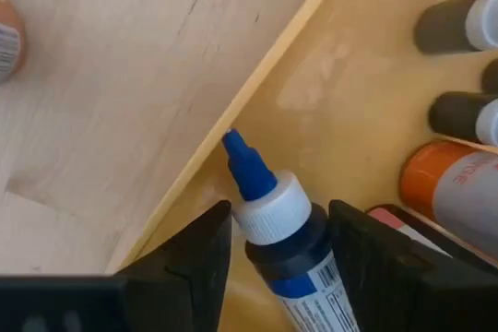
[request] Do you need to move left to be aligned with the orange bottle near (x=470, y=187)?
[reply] nope
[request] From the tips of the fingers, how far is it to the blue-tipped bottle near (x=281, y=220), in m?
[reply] 0.018
